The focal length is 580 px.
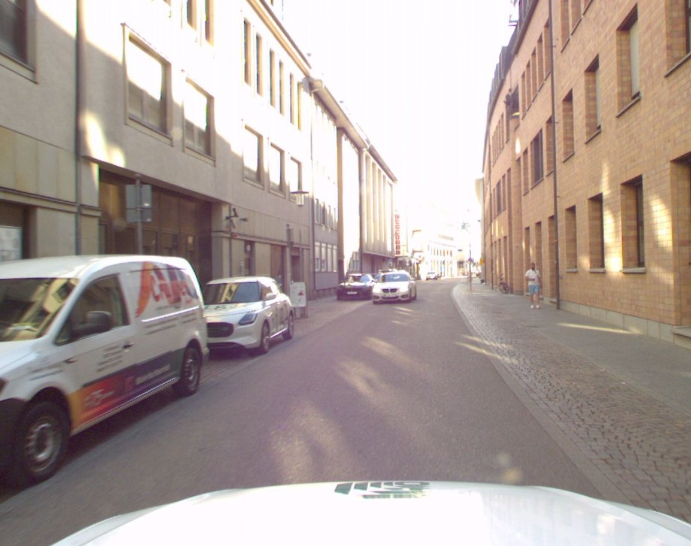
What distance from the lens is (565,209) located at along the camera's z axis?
19.8 meters

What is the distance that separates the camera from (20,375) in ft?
14.6

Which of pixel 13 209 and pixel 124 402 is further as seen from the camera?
pixel 13 209

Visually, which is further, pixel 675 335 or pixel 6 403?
pixel 675 335

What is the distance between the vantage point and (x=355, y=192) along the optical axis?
150 ft

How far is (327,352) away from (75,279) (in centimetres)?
545

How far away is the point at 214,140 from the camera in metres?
18.6

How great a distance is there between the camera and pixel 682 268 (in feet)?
35.6

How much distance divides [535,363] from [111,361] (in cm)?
631

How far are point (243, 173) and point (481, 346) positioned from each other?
1317 centimetres

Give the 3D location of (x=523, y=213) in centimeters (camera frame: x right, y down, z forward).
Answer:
(911, -300, 2908)

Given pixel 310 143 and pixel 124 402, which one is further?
pixel 310 143

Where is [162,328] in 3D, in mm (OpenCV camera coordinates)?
(-2079, 626, 6779)

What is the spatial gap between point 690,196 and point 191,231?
1347 cm

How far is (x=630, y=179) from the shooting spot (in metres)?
13.5

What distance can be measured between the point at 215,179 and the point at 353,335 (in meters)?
8.18

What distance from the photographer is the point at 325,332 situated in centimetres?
1417

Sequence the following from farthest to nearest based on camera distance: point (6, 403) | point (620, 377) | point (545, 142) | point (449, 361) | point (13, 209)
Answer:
point (545, 142) → point (13, 209) → point (449, 361) → point (620, 377) → point (6, 403)

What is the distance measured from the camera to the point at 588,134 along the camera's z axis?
16735 mm

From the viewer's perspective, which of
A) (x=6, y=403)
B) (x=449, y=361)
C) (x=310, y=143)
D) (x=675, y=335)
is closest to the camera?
(x=6, y=403)

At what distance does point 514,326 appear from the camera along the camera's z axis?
14998mm

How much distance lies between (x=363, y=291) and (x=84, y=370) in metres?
26.0

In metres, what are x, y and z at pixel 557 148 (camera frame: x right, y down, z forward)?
(7.73, -4.46, 20.58)
